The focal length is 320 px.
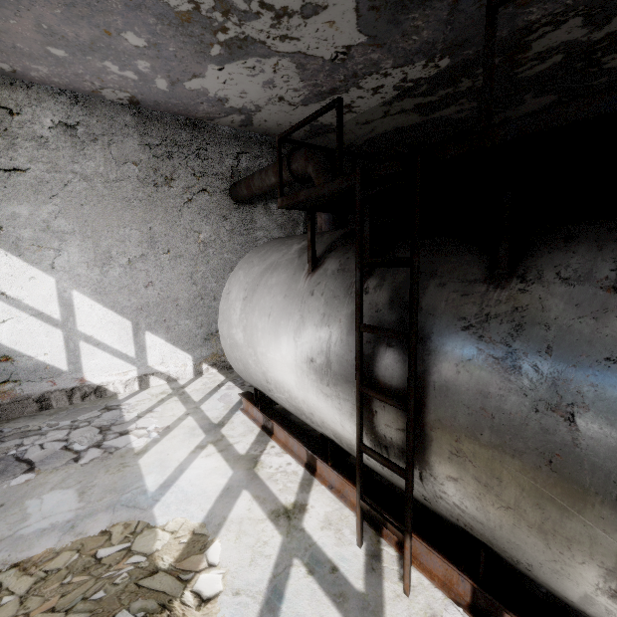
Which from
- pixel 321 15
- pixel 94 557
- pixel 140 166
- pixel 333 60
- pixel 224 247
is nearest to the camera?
pixel 94 557

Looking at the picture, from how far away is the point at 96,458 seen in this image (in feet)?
17.6

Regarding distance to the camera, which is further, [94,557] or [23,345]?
[23,345]

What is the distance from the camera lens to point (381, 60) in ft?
19.7

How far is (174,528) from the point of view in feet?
12.8

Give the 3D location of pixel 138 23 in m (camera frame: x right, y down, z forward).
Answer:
(-2.64, -4.43, 4.96)

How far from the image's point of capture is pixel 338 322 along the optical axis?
3536 millimetres

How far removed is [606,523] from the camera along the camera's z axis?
1.73 metres

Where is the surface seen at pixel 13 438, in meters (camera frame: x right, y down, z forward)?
(-5.53, 2.43, 6.01)

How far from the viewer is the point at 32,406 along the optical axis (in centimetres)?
706

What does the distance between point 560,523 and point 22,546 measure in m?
5.38

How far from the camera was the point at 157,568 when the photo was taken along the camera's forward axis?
10.8 ft

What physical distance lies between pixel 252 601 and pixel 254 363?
2.98 m

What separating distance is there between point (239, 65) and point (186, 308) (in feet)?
18.8

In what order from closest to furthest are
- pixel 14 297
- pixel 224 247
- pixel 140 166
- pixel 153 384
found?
pixel 14 297 → pixel 140 166 → pixel 153 384 → pixel 224 247

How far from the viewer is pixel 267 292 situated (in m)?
5.02

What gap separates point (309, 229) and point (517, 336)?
2.84 m

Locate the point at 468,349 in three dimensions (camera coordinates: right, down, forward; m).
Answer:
(1.19, 0.31, 2.36)

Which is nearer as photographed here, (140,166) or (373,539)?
(373,539)

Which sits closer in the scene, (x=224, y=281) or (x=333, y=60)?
(x=333, y=60)

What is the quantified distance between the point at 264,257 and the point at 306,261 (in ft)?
4.83

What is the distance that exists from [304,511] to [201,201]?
25.2 feet

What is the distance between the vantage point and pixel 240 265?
6.41 meters
